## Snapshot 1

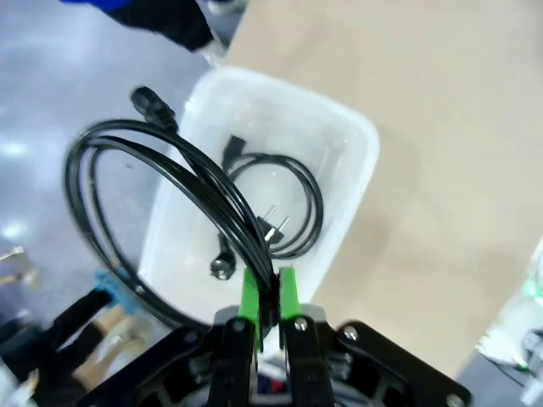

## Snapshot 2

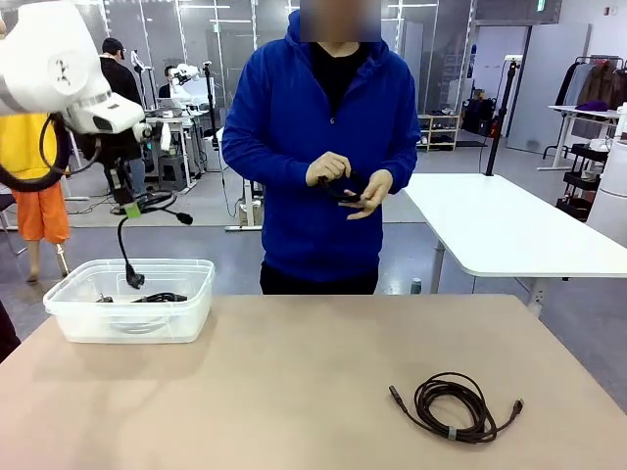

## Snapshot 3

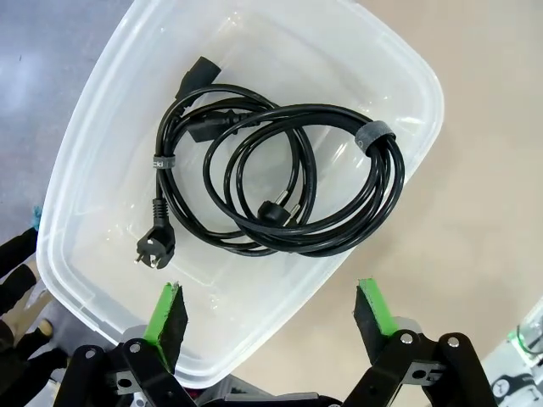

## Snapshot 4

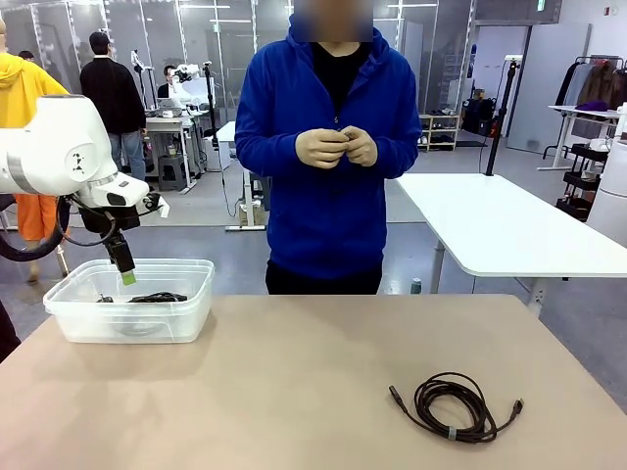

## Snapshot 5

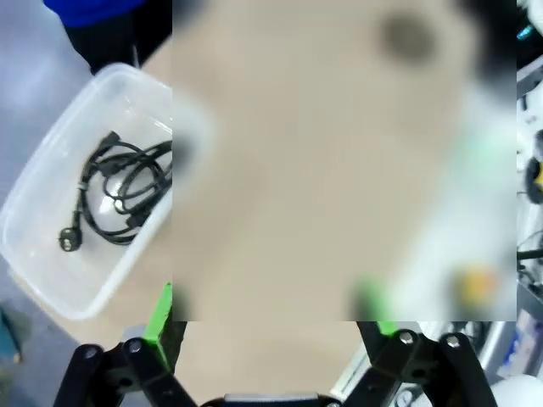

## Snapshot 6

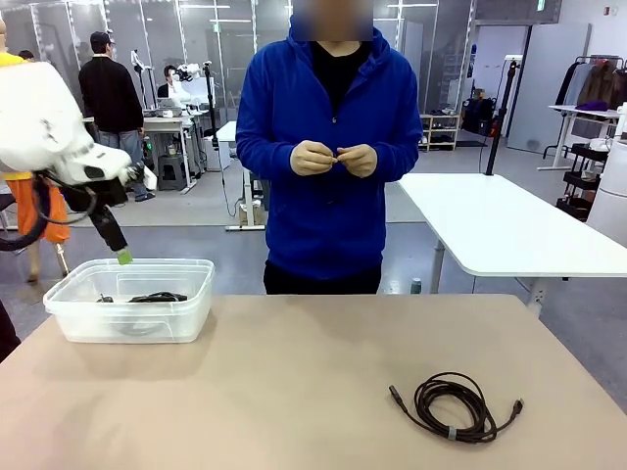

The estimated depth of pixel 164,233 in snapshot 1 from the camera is 38.6 cm.
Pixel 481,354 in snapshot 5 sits 60.4 cm from the camera.
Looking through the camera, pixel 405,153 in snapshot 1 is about 39.5 cm away.
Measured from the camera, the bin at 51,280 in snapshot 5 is 37.1 cm away.
